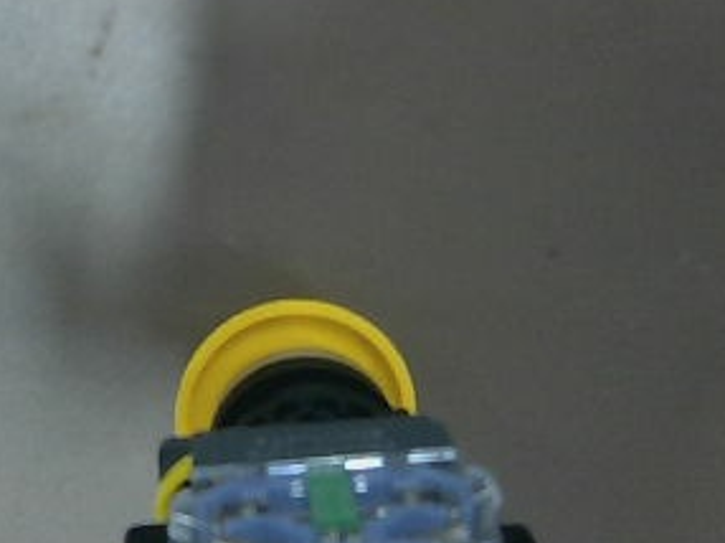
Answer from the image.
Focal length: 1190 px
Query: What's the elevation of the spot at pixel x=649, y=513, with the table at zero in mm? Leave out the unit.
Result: 0
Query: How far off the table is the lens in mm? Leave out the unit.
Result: 194
